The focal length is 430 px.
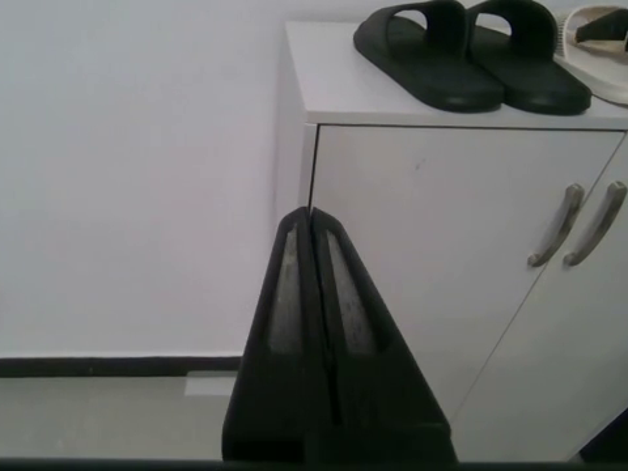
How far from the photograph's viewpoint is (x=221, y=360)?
746mm

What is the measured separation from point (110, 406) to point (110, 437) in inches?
2.09

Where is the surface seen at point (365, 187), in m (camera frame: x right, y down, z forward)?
(0.033, -0.031, 0.286)

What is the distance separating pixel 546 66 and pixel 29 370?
841 mm

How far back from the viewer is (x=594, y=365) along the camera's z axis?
487mm

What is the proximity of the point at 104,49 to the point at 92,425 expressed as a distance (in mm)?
595

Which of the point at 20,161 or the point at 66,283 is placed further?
the point at 66,283

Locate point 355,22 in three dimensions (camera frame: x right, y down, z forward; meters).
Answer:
(0.041, -0.217, 0.441)

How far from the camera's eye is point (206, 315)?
677 mm

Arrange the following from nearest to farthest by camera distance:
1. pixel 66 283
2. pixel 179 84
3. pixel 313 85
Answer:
pixel 313 85, pixel 179 84, pixel 66 283

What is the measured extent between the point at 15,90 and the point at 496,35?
476 millimetres

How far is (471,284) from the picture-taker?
0.37 metres

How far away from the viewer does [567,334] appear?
439 mm

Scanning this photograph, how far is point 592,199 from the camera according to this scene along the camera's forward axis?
0.33m

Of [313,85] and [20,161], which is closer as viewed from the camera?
[313,85]

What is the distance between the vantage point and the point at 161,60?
43.5 cm

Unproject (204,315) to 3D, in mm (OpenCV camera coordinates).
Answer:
(-179, 130, 676)

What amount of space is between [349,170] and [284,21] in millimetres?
243

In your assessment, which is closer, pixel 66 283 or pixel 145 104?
pixel 145 104

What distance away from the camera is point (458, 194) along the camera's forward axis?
0.995ft

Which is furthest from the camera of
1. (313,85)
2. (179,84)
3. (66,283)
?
(66,283)

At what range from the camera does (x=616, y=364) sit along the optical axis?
490 mm

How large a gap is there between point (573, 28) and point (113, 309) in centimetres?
65.6
